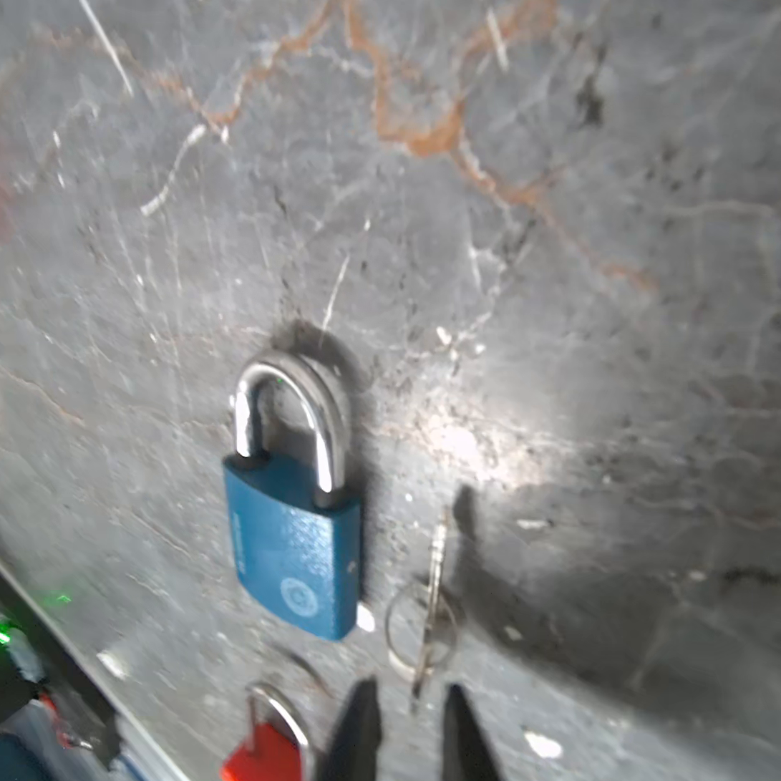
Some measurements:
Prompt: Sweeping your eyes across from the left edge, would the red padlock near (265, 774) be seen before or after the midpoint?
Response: before

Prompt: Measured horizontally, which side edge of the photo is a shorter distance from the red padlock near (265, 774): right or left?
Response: left

